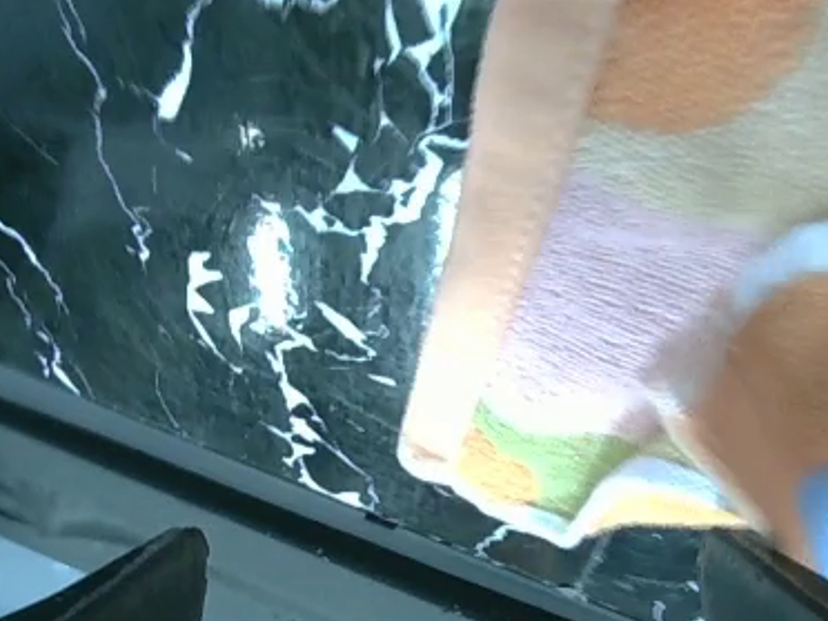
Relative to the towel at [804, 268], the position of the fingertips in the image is lower.
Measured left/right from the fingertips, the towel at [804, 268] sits 5.0 centimeters right.
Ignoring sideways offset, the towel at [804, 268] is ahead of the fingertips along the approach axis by 1.4 centimeters.
